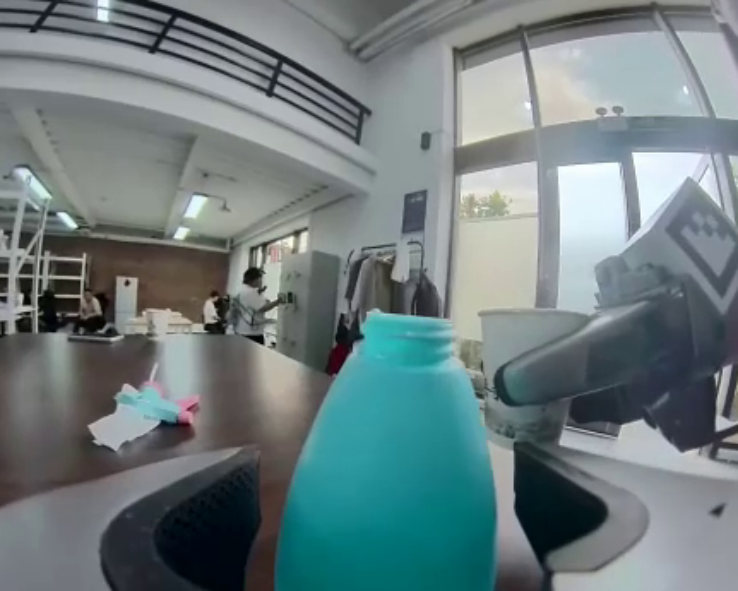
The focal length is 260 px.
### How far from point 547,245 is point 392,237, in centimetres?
152.7 cm.

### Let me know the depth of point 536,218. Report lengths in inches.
81.2 in.

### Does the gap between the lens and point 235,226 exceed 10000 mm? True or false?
False.

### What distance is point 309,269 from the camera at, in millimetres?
3136 mm.

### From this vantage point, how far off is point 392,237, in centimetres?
276.8 cm.

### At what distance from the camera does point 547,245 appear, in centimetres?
192.4 cm.

